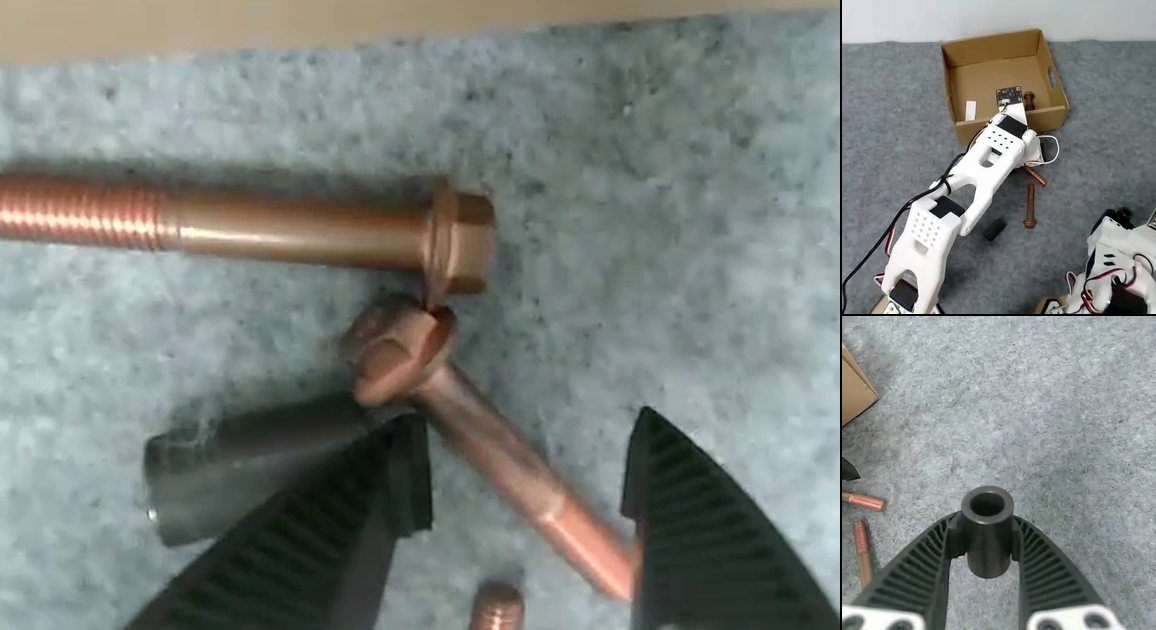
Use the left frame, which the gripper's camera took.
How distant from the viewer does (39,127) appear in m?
0.113

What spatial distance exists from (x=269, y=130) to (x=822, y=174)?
0.095m

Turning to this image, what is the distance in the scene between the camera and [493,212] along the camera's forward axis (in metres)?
0.113

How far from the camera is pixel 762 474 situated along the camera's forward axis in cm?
14.3

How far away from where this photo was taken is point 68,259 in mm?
119

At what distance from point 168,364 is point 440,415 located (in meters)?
0.046

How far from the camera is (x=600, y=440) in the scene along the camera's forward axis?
137 mm

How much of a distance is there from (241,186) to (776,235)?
3.63 inches

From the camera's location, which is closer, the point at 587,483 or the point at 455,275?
the point at 455,275

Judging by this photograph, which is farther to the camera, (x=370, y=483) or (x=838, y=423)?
(x=838, y=423)

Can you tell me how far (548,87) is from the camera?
11.9cm

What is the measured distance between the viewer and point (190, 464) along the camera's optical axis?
120 mm

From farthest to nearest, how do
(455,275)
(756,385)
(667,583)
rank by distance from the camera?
(756,385) → (455,275) → (667,583)

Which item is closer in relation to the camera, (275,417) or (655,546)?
(655,546)

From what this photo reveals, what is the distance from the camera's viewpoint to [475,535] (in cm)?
14.0

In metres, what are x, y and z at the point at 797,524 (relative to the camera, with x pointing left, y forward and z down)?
(-0.076, 0.147, 0.042)

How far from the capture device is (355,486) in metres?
0.112

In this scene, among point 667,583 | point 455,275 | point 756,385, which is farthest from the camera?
point 756,385

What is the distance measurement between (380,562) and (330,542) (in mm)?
14

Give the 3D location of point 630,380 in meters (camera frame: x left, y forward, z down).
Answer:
(-0.039, 0.135, 0.012)

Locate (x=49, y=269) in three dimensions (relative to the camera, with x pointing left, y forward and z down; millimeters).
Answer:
(57, 119, -7)

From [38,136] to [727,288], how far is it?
4.54 inches

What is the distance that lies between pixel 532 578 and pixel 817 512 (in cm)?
5.9
